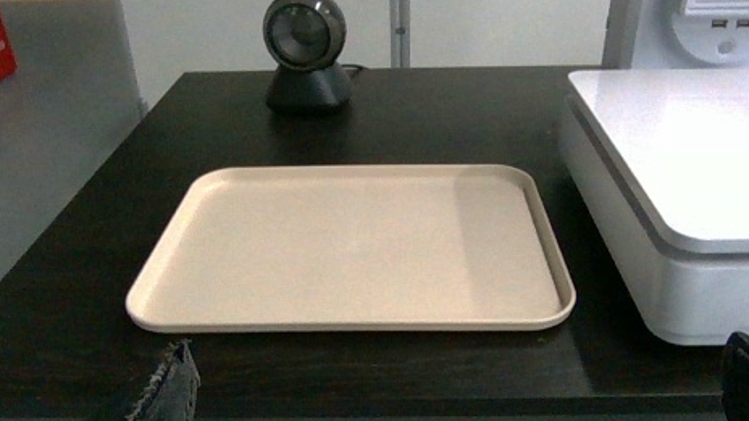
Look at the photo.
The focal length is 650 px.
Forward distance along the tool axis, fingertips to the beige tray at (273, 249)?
approximately 13.8 inches
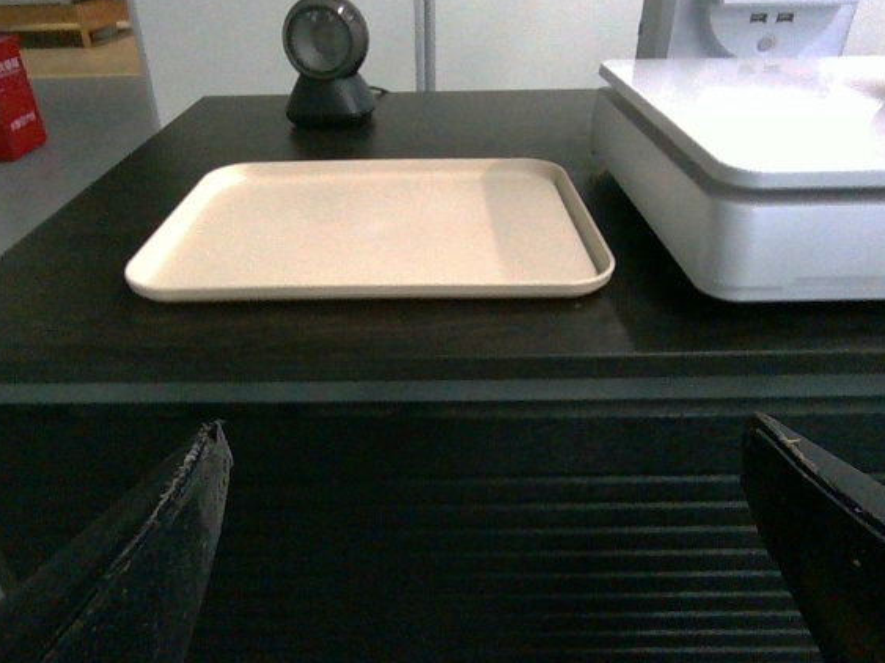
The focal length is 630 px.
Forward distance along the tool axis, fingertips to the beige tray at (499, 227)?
approximately 13.7 inches
